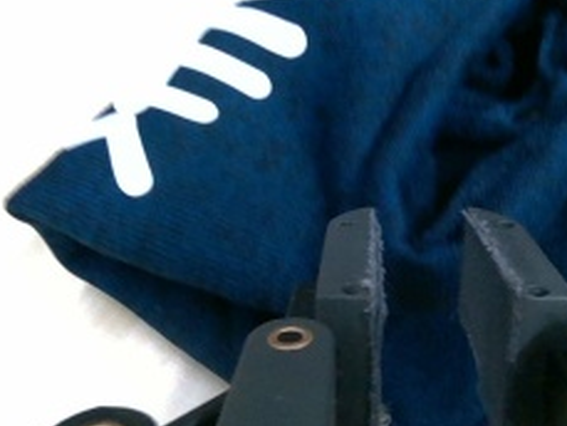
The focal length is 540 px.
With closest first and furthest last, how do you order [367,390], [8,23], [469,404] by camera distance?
[367,390], [469,404], [8,23]

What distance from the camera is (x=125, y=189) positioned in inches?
6.89

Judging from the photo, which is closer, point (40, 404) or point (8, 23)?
point (40, 404)

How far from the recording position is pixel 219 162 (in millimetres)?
179

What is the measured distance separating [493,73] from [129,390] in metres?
0.175

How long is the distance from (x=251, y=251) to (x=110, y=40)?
0.170 m

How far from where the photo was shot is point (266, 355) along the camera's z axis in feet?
0.227

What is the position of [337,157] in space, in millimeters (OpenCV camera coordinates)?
(19, -19, 182)

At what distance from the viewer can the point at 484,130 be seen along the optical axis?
0.610 feet

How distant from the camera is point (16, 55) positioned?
0.913 ft

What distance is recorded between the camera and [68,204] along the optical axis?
0.572 feet

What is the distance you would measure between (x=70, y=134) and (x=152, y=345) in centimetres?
10.6

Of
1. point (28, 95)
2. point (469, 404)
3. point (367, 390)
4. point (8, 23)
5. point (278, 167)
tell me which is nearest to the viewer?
point (367, 390)

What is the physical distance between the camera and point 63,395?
19.1 cm

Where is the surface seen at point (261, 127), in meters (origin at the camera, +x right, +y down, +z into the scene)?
(-0.007, -0.029, 0.185)

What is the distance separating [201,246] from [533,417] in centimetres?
11.2

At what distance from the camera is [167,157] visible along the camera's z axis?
0.180 metres

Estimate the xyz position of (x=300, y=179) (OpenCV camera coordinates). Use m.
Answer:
(0.006, -0.011, 0.180)

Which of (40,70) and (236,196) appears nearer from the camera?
(236,196)

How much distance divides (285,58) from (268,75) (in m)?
0.010

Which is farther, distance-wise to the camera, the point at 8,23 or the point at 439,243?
the point at 8,23

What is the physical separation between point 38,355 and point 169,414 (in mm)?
51

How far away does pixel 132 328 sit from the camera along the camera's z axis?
7.99 inches
